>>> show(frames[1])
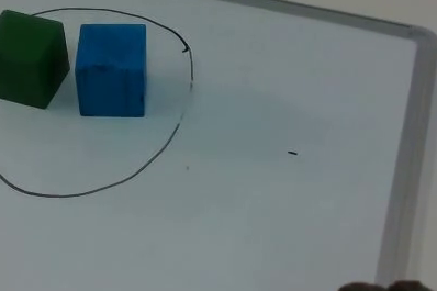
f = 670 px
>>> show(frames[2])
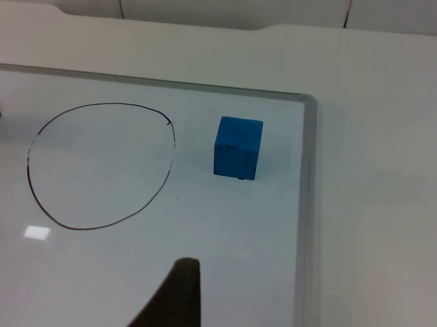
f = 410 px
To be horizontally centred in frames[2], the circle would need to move right.
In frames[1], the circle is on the left.
